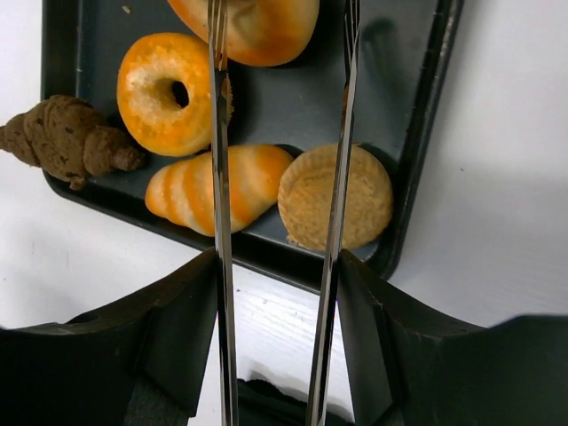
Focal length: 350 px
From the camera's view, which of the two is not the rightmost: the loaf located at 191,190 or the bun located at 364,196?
the loaf

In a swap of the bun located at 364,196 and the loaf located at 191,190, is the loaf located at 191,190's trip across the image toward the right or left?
right

